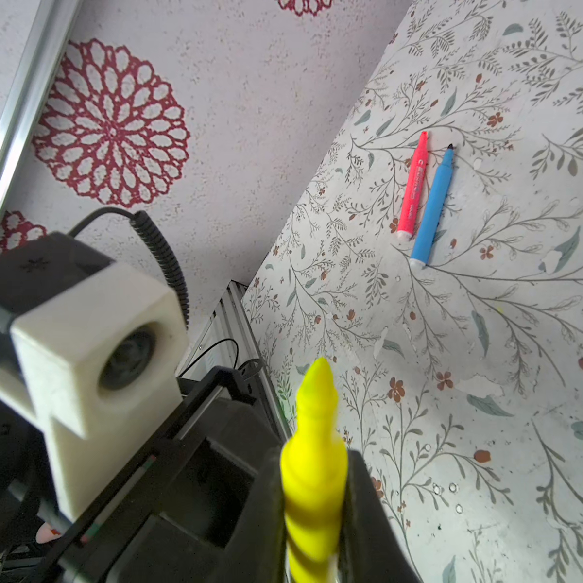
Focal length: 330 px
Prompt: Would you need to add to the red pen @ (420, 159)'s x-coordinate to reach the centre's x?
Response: no

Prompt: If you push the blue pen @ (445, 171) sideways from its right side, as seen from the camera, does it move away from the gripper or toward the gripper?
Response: toward the gripper

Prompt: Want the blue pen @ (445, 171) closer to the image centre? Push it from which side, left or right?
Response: right

